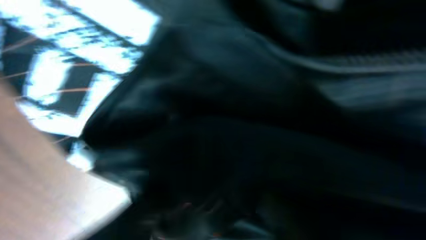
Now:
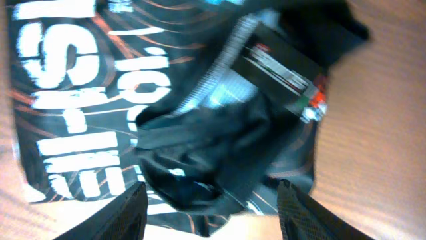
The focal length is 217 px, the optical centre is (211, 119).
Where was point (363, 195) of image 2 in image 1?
out of view
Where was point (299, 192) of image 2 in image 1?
on the gripper
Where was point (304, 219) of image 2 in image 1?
on the gripper
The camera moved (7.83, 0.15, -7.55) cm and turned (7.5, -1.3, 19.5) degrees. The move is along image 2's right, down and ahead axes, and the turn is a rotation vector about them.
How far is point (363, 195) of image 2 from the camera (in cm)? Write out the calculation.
Same point in image 1: out of view, so can't triangulate
Estimated depth ≈ 19.5 cm
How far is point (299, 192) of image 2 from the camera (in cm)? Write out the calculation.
Same point in image 1: it moves with the camera, so can't triangulate
Estimated depth ≈ 8.0 cm
